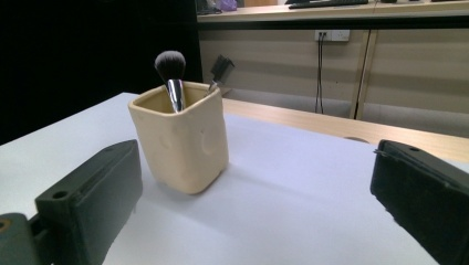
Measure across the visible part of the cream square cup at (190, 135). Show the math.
Physical span: about 9.7 cm
Opposite edges: (143, 151), (224, 124)
Apparent span = sqrt((224 - 143)^2 + (151 - 124)^2) = 85 px
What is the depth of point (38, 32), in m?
1.026
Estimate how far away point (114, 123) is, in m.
0.466
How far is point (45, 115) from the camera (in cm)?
110.3
